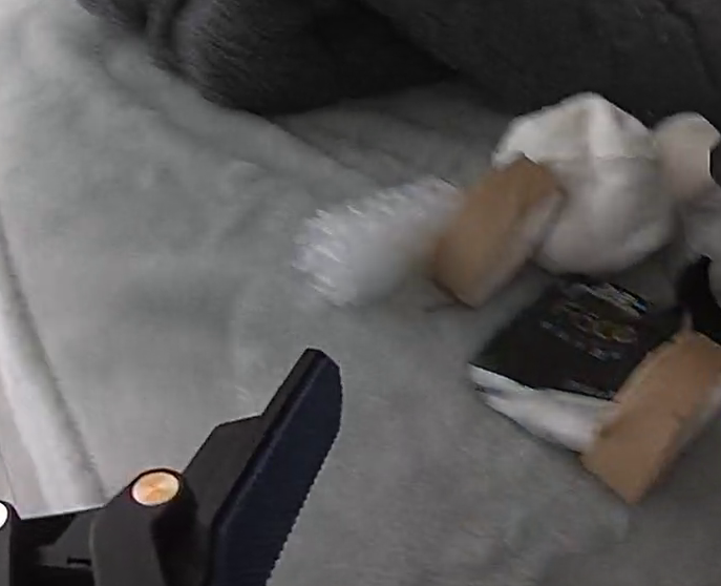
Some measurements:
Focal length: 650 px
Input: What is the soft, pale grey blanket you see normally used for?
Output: It is normally used to keep someone warm and comfortable.
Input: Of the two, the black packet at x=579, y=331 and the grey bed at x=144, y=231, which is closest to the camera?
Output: The black packet
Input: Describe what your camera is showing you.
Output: A dark gripper is over a pale grey fleecy surface with some brown pieces, a black packet, a clear crinkly item and white soft objects on it, and dark grey fabric behind.
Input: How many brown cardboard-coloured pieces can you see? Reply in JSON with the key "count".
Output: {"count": 2}
